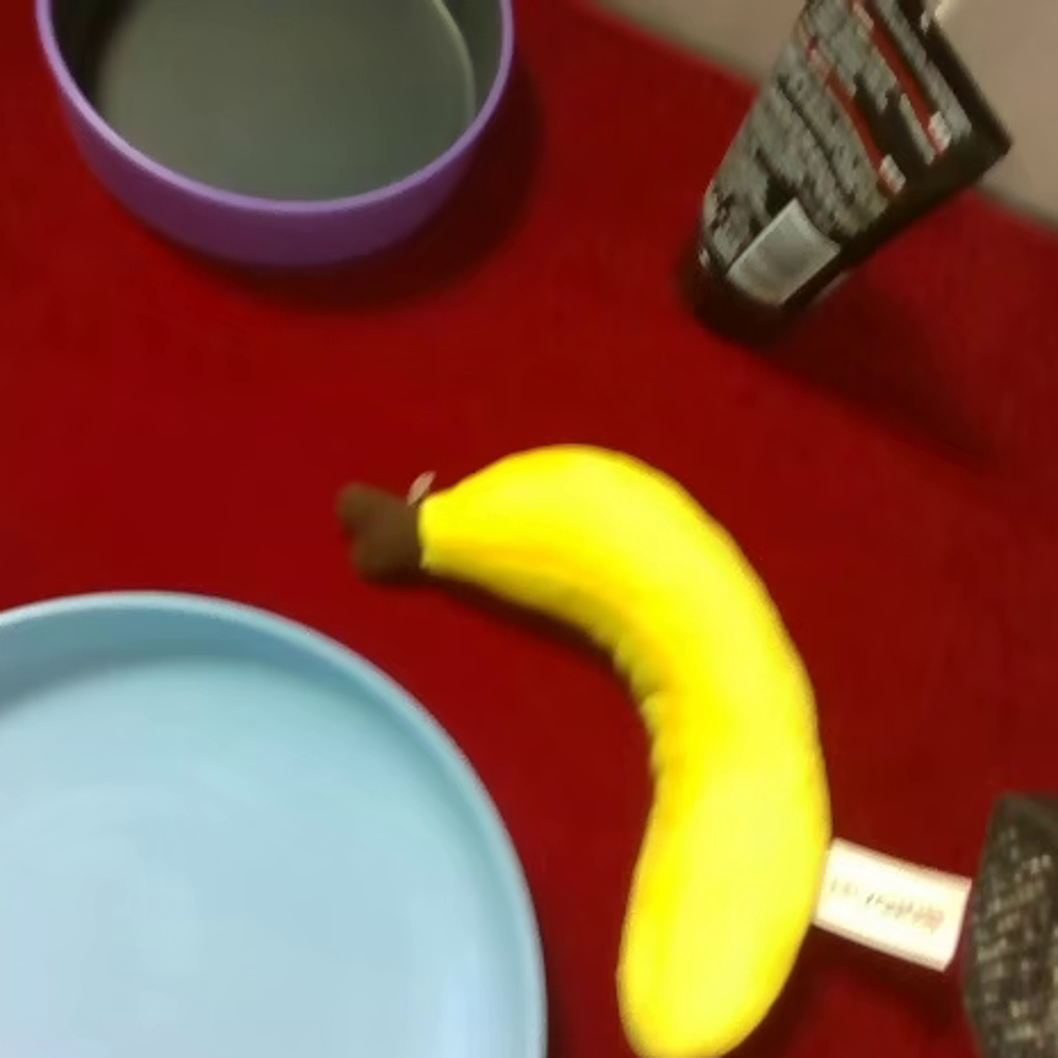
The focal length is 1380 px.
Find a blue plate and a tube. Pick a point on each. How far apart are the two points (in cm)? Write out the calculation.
Blue plate: pixel (212, 865), depth ≈ 37.1 cm
Tube: pixel (870, 126), depth ≈ 36.8 cm
Difference in the image plane ≈ 26.2 cm
Depth difference = 37.1 - 36.8 = 0.3 cm
Total distance = sqrt(difference in the image plane^2 + depth difference^2) = sqrt(26.2^2 + 0.3^2) = 26.2 cm
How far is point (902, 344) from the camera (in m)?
0.46
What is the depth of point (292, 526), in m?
0.41
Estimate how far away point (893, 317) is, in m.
0.47
